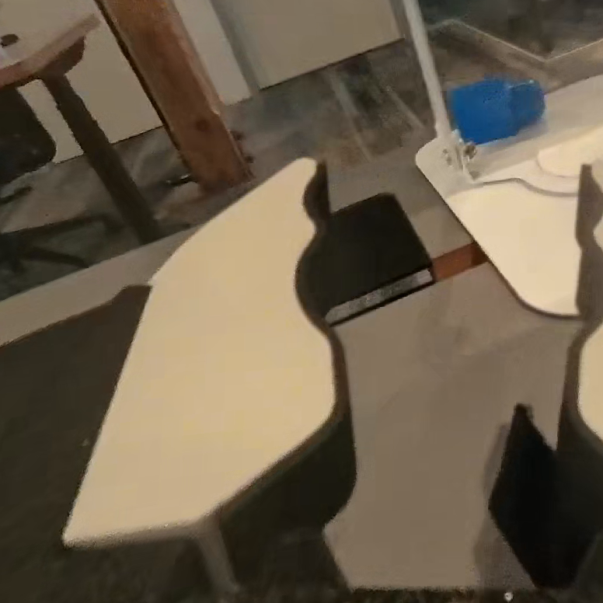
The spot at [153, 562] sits 2.7 in from the camera.
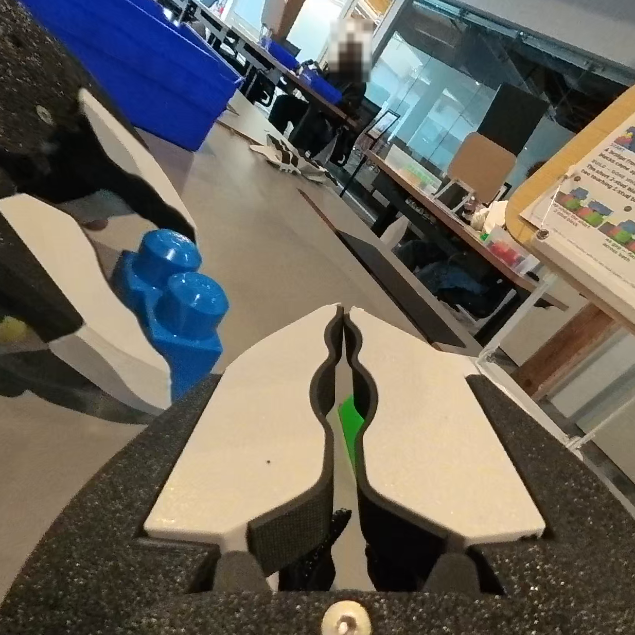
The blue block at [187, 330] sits 6.9 in from the camera.
